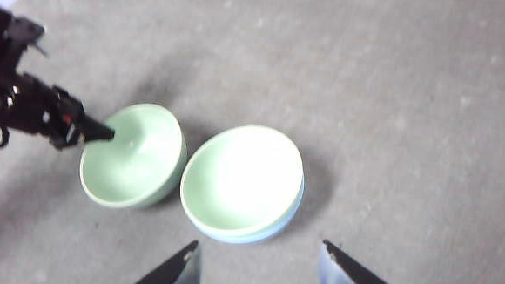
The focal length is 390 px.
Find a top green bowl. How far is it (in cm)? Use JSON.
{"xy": [133, 169], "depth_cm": 51.4}
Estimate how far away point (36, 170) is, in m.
0.554
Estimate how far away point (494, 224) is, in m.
0.420
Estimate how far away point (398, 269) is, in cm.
41.2
